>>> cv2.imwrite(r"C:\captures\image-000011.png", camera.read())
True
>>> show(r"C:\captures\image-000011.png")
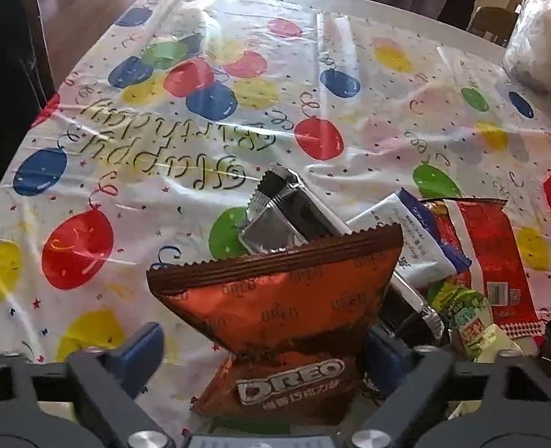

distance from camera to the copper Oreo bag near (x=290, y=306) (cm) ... 12.0
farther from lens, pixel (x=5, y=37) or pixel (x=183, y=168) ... pixel (x=5, y=37)
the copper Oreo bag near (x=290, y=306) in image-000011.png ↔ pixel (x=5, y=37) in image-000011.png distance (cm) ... 55.0
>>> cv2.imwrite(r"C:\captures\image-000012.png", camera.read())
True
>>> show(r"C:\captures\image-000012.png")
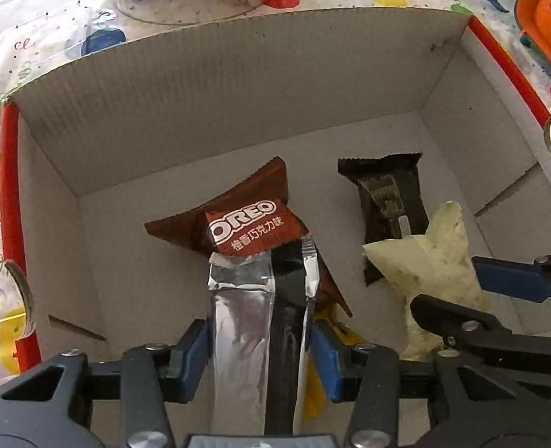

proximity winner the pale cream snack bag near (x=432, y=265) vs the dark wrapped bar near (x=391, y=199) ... pale cream snack bag
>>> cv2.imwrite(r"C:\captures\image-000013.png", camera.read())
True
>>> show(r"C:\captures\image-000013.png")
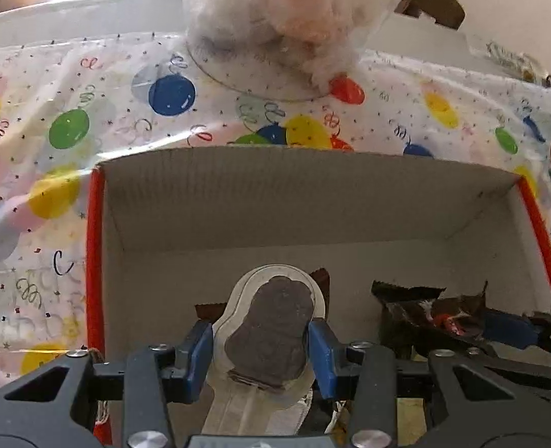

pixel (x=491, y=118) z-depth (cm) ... 43.4
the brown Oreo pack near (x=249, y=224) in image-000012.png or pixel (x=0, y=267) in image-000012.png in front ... brown Oreo pack near (x=249, y=224) in image-000012.png
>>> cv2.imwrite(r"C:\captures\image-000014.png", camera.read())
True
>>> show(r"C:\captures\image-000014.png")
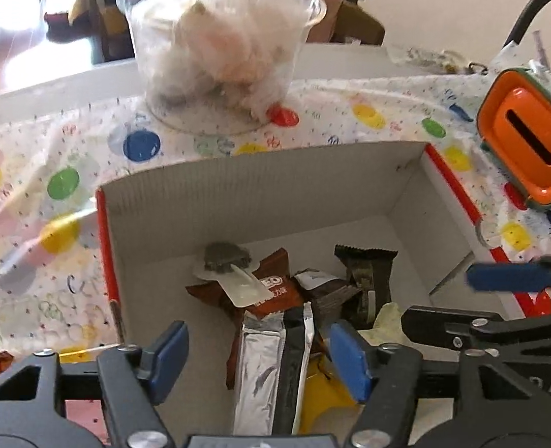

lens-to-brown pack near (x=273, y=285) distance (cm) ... 27.0
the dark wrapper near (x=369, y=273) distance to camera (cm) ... 31.3
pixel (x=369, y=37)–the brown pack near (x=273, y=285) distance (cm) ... 67.2
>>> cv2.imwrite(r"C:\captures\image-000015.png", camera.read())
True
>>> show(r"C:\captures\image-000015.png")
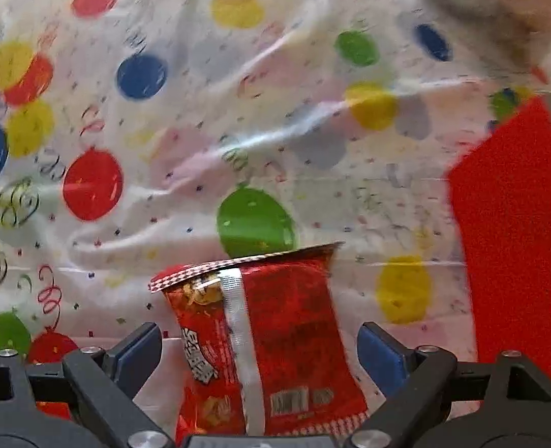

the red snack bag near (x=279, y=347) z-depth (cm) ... 17.0
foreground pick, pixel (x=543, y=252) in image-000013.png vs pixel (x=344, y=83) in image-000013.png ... pixel (x=543, y=252) in image-000013.png
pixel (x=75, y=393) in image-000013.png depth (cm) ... 7.0
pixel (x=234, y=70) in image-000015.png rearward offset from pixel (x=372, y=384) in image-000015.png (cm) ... 5.7
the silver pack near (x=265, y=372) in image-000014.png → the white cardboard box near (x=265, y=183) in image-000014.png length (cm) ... 14.2
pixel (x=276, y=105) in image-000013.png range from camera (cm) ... 34.6
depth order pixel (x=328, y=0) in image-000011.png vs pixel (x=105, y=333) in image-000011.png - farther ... pixel (x=328, y=0) in image-000011.png
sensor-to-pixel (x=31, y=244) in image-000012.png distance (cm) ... 13.1
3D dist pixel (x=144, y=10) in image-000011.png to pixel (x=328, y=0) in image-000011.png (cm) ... 25.4
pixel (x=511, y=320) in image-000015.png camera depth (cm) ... 19.5
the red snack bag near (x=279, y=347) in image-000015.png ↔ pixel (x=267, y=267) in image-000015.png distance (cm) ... 3.9
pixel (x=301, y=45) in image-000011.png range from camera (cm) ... 37.1
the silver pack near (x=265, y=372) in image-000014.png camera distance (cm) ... 22.9
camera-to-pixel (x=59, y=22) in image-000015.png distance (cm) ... 24.8
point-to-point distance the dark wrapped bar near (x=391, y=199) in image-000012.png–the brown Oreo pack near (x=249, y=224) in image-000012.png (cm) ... 9.4
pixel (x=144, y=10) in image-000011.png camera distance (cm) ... 37.4
